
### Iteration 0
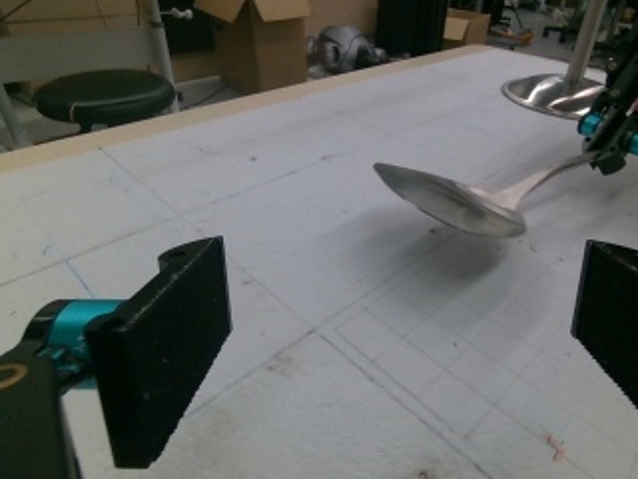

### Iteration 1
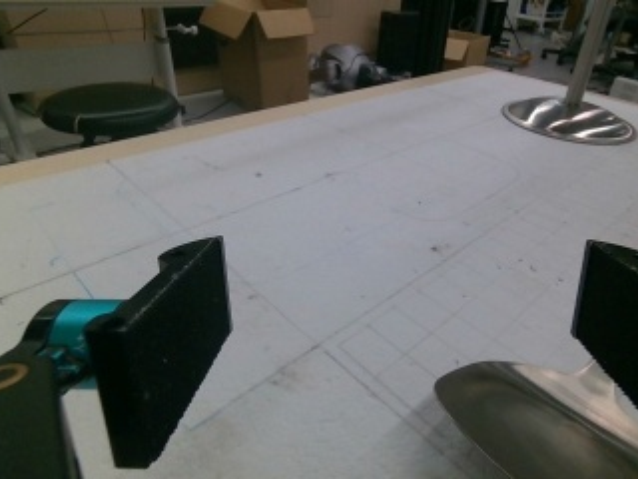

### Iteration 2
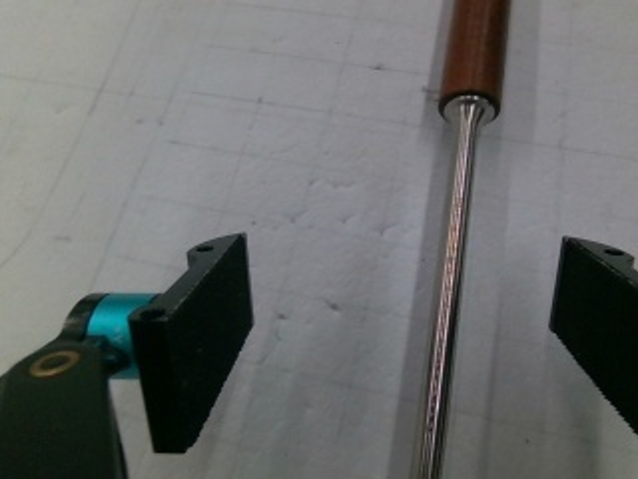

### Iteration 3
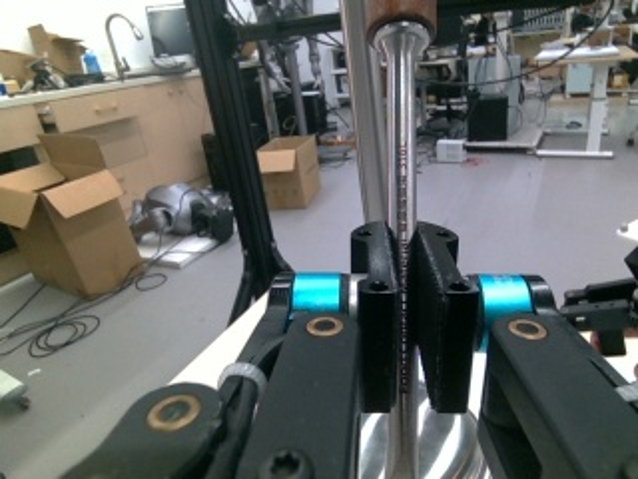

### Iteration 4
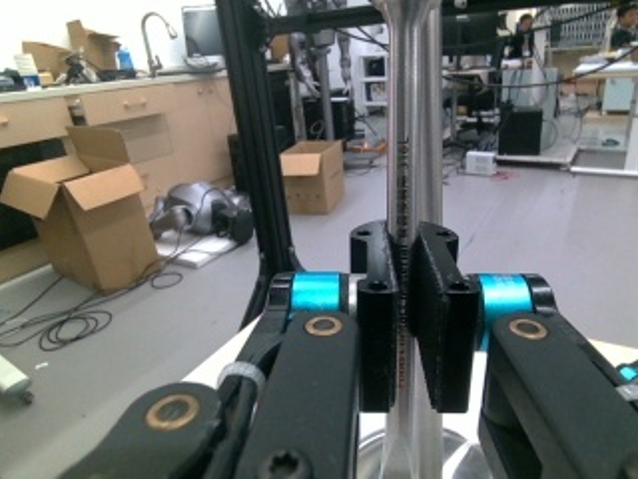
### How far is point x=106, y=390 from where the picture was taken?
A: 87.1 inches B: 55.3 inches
B

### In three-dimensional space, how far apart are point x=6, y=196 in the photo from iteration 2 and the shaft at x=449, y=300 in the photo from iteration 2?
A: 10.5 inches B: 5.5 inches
B

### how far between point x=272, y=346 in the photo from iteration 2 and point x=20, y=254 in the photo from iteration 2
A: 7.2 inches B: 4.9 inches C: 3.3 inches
C

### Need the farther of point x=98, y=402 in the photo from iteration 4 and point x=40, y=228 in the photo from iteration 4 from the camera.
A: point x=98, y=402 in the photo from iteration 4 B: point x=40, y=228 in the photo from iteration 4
B

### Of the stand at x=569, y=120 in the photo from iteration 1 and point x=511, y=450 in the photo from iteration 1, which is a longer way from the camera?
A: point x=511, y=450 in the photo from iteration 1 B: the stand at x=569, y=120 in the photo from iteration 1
B

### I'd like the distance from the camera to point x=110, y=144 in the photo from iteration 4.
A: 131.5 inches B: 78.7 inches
B

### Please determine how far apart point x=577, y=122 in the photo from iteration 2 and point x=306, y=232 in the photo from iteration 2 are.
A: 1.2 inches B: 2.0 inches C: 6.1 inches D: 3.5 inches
D

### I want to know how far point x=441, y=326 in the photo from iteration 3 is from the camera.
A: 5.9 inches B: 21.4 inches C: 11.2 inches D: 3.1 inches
D

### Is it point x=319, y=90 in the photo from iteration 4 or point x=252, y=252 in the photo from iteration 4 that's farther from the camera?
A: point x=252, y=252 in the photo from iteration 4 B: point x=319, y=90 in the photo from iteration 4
B

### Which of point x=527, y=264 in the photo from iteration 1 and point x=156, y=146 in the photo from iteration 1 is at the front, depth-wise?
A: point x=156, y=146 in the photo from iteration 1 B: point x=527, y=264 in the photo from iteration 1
B

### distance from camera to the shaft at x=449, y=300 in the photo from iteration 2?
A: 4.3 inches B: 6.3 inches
A

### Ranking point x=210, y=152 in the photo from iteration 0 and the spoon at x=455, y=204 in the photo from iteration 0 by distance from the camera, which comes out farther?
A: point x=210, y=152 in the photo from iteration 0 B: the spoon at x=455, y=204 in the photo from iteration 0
A

